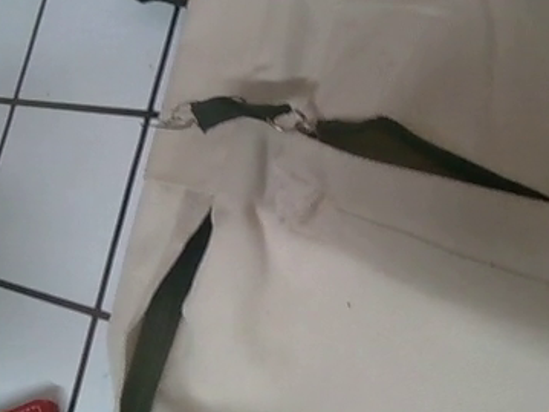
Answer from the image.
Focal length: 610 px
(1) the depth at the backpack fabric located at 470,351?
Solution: 0.180m.
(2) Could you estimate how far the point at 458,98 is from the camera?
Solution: 0.184m.
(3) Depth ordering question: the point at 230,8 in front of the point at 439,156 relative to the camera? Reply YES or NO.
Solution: NO.
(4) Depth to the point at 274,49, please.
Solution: 0.231m.
